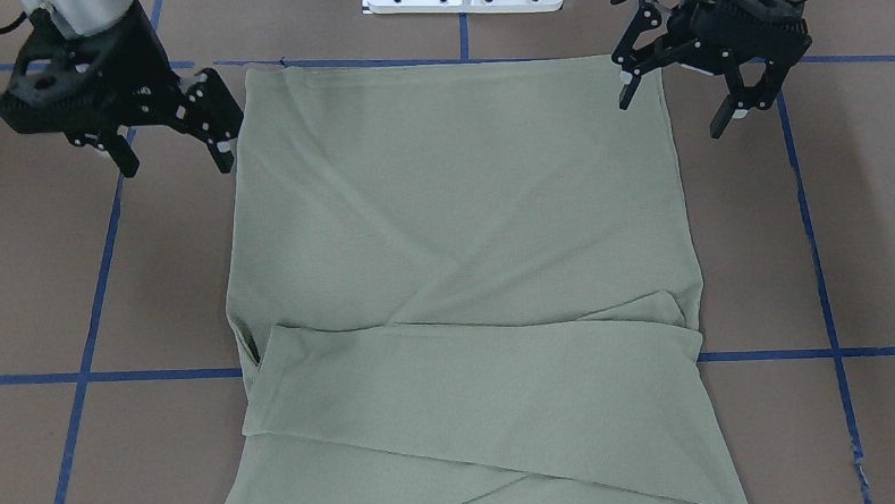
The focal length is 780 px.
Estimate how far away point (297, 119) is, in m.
0.948
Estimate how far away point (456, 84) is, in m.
0.975
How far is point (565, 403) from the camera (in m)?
0.809
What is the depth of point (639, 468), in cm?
78.8
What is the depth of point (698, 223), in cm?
91.6
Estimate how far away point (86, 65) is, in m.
0.569
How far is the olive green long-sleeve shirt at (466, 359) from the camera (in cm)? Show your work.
Physical size: about 48.3 cm
Edge pixels: (234, 359), (699, 359)
Size in the image = 699 - 234 = 465 px
Depth = focal length * physical size / size in the image = 780 * 48.3 / 465 = 81.0 cm
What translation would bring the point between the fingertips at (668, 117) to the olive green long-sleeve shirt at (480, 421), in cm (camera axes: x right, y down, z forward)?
-18.0, 29.9, 6.6
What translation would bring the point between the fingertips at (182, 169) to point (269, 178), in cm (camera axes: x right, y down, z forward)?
2.2, -1.1, 18.4
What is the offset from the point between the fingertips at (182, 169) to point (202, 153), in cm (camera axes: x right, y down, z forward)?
-6.2, -4.2, 19.8
